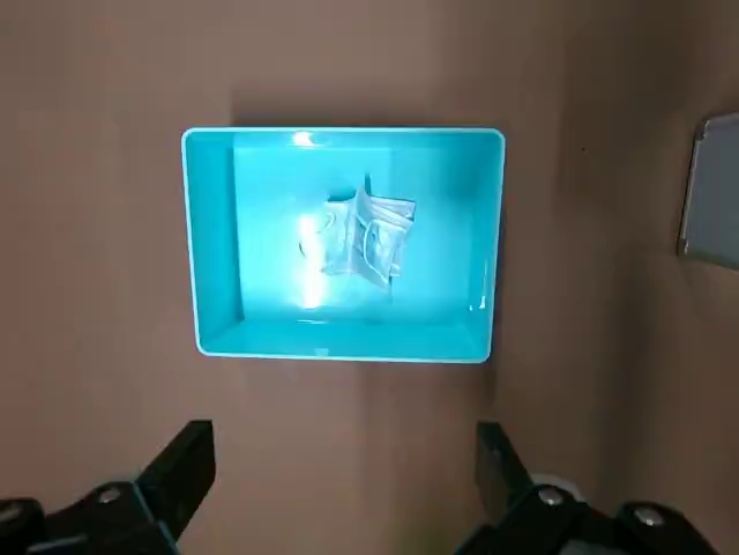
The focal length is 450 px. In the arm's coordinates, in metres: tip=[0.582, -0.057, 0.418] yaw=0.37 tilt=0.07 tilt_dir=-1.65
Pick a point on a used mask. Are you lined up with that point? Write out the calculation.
Used mask: pixel (361, 237)
Going straight down, the gripper lands at: (380, 262)
Offset right in the picture ≈ -0.022 m
Offset up in the picture ≈ 0.031 m
Picture right, in the arm's axes = (cos(yaw), sin(yaw)) = (cos(0.37), sin(0.37)) = (0.932, 0.362)
Picture up, in the arm's axes = (-sin(yaw), cos(yaw)) = (-0.362, 0.932)
Move = offset right * picture right + offset up * picture up = -0.022 * (0.932, 0.362) + 0.031 * (-0.362, 0.932) = (-0.032, 0.021) m
Goal = tip + move = (0.582, -0.057) + (-0.032, 0.021) = (0.550, -0.036) m
Distance to move = sqrt((-0.032)^2 + 0.021^2) = 0.038 m
Lined up (within 0.02 m)? 0.038 >= 0.02, so no
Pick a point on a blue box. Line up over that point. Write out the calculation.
Blue box: pixel (343, 345)
Going straight down, the gripper lands at: (380, 262)
Offset right in the picture ≈ -0.041 m
Offset up in the picture ≈ -0.088 m
Picture right, in the arm's axes = (cos(yaw), sin(yaw)) = (cos(0.37), sin(0.37)) = (0.932, 0.362)
Picture up, in the arm's axes = (-sin(yaw), cos(yaw)) = (-0.362, 0.932)
Move = offset right * picture right + offset up * picture up = -0.041 * (0.932, 0.362) + (-0.088) * (-0.362, 0.932) = (-0.006, -0.097) m
Goal = tip + move = (0.582, -0.057) + (-0.006, -0.097) = (0.576, -0.154) m
Distance to move = sqrt((-0.006)^2 + (-0.097)^2) = 0.097 m
Lined up to begin with (within 0.02 m)? 0.097 >= 0.02, so no
